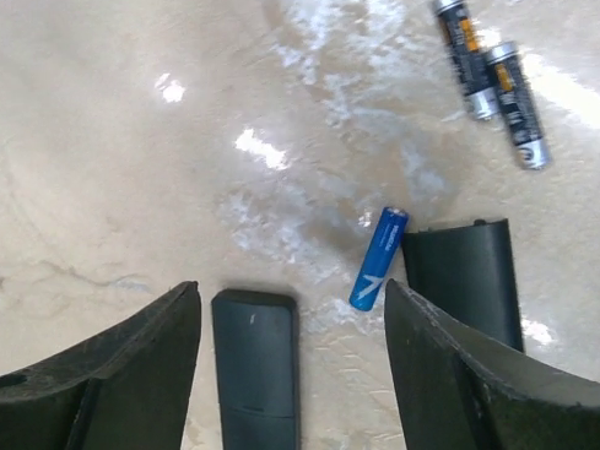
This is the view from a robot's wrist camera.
**Question:** In this photo, does point (324, 174) lie less than 3 in from the point the shot was taken from? Reply YES or NO.
**Answer:** NO

**Question:** What distance separates point (50, 364) from the camera?
**Answer:** approximately 3.3 in

**Question:** Less than 2 in between the lens and point (421, 363)? Reply YES or NO.
**Answer:** NO

**Question:** Guess how far point (183, 233) is from the lens.
**Answer:** approximately 8.7 in

**Question:** Roughly how much farther back than point (264, 287) is point (20, 291)?
**Answer:** approximately 1.8 in

**Question:** Tell me the distance from the viewpoint to point (211, 446).
**Answer:** approximately 9.8 in

